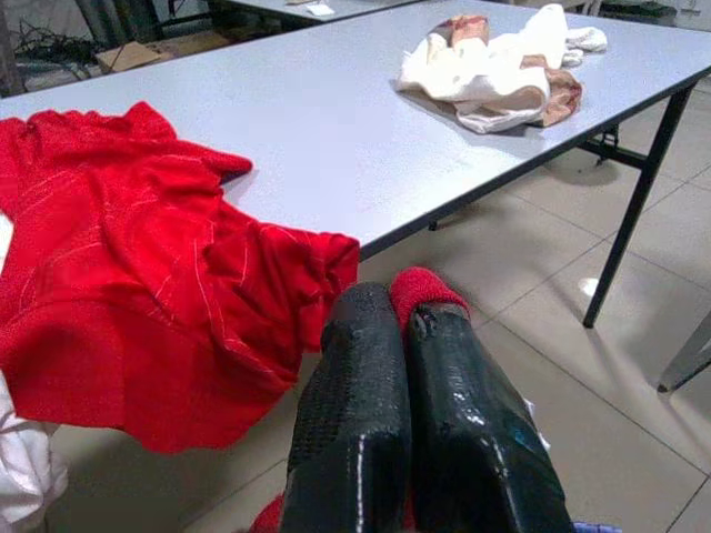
Question: Camera-wise, point <128, 174> or point <246, 176>, which is closer?
Answer: point <128, 174>

Question: From this vantage point, how far off is point <167, 361>? Say it as you would aloud.
Answer: two hundred eighty-three millimetres

Question: how far is it point <246, 176> to point <167, 361>
Say it as you would aloud.
Answer: two hundred fifty-one millimetres

